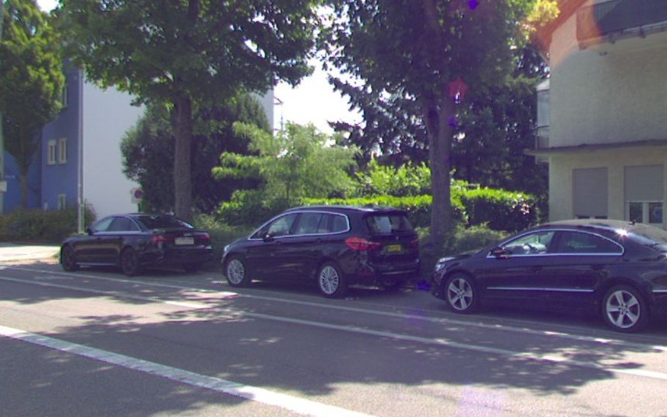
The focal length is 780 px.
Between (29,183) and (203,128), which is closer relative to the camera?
(203,128)

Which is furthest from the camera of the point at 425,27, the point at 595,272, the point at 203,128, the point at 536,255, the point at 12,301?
the point at 203,128

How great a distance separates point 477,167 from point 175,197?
54.9ft

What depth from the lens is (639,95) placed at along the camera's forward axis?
803 inches

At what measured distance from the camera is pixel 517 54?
14.8 metres

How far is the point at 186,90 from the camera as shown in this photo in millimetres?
22344

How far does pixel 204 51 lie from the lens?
25131 mm

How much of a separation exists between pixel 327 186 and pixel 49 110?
53.8 ft

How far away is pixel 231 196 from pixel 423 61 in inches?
609

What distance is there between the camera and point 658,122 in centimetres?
1991

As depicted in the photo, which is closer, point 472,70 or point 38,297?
point 38,297

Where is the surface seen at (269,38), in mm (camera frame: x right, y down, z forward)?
(-1712, -4518, 21600)

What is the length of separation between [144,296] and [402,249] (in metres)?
4.67

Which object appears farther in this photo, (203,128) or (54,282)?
(203,128)

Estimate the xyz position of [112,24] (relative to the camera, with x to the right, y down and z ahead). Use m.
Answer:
(-5.91, -4.86, 21.90)

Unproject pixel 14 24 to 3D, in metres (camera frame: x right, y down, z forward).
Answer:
(-14.38, -8.18, 37.38)

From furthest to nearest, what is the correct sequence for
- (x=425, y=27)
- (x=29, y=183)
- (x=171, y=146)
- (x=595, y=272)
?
1. (x=29, y=183)
2. (x=171, y=146)
3. (x=425, y=27)
4. (x=595, y=272)

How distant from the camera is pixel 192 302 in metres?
13.5

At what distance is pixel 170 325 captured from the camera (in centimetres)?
1028

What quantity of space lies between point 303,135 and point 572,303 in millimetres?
16768

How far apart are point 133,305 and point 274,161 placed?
13.6 metres

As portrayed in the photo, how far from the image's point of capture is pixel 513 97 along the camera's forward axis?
119 ft

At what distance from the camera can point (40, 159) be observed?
138 feet
